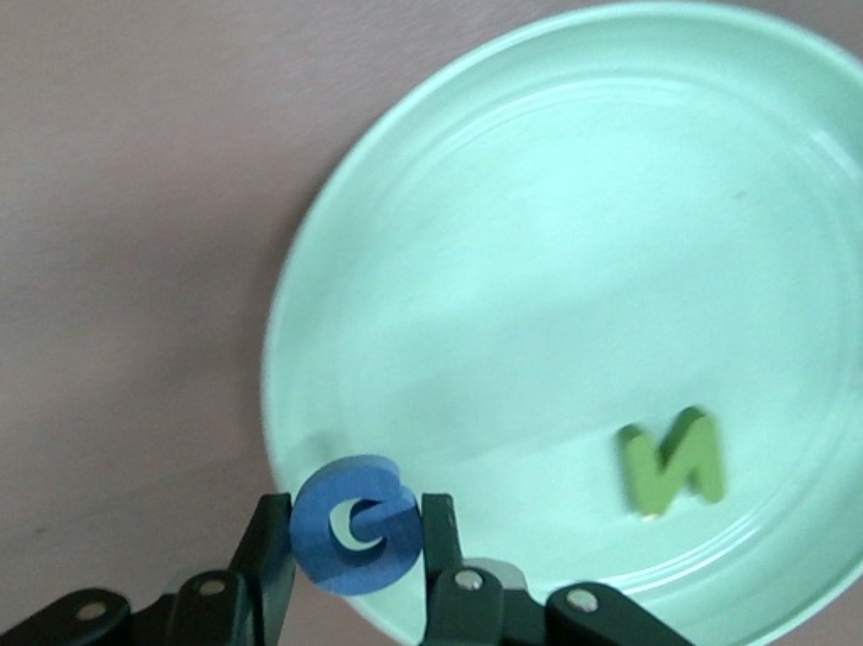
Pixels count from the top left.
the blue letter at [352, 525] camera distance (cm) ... 15.0
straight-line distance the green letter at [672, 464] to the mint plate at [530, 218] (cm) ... 8.9
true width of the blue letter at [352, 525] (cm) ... 3.0
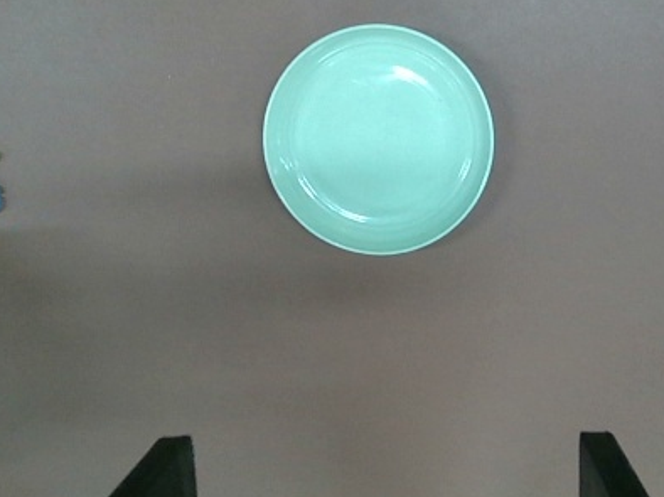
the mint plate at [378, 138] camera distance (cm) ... 58.1
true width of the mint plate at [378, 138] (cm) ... 19.8
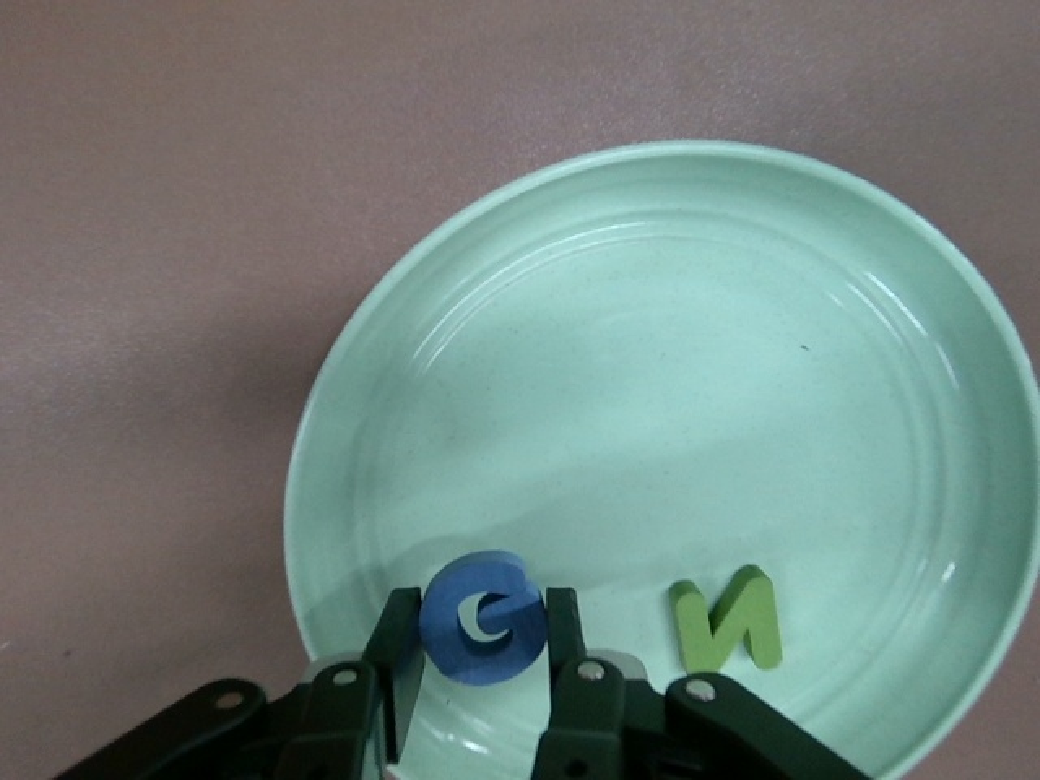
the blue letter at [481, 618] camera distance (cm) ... 15.2
